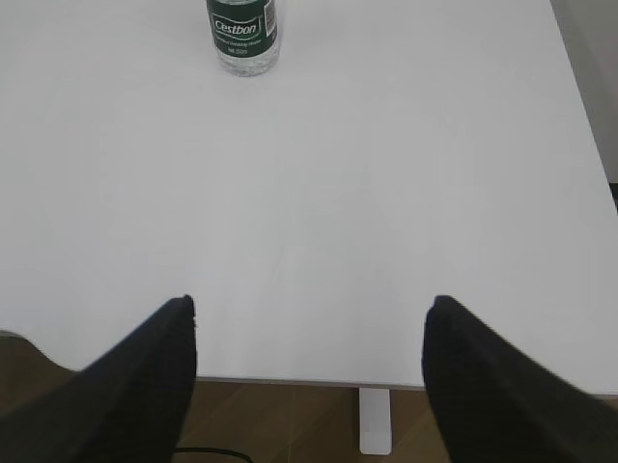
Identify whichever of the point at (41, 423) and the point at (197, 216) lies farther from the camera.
The point at (197, 216)
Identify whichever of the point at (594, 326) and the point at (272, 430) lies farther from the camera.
The point at (272, 430)
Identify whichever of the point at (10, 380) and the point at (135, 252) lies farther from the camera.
The point at (10, 380)
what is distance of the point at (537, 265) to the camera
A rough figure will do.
36cm
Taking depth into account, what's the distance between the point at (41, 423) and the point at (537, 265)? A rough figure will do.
36cm
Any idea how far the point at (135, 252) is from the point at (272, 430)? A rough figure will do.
79cm
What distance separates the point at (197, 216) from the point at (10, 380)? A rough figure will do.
90cm
